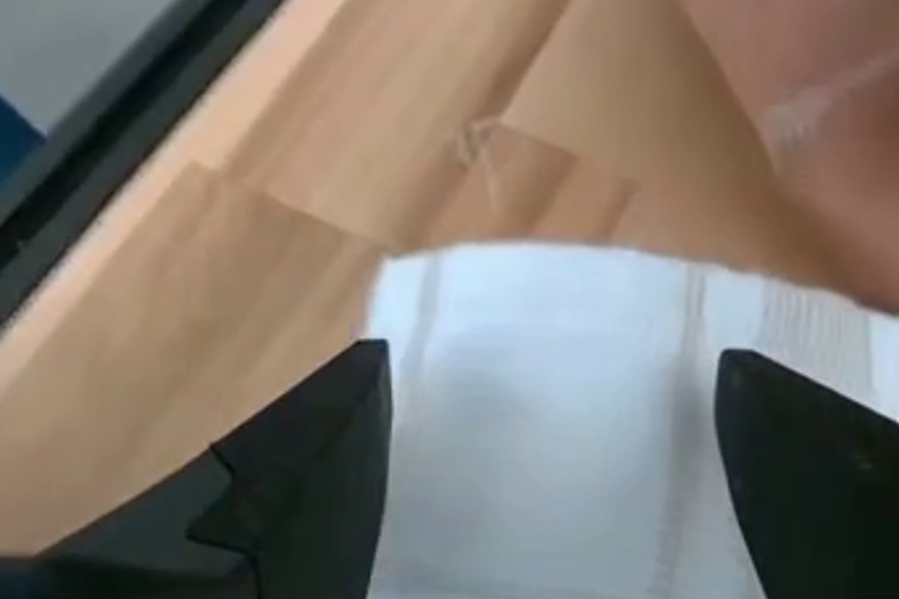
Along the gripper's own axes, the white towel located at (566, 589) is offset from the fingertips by zero centimetres right, three centimetres down and one centimetre back.
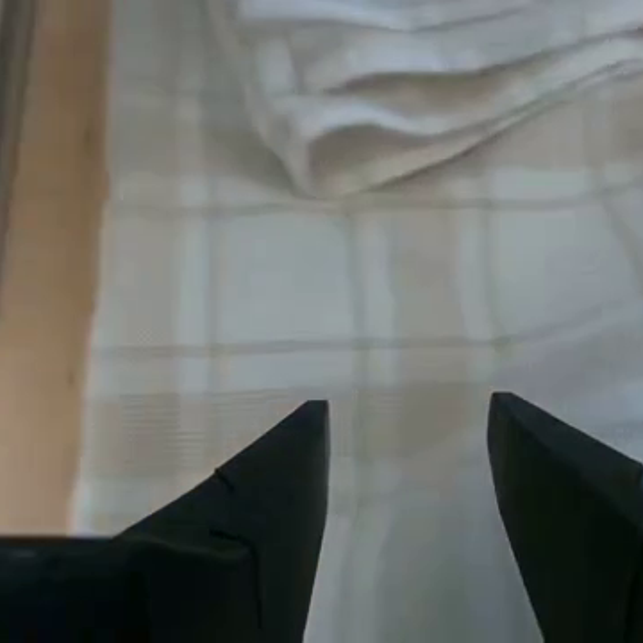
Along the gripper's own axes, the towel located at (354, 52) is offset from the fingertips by one centimetre left, seven centimetres up and seven centimetres forward.
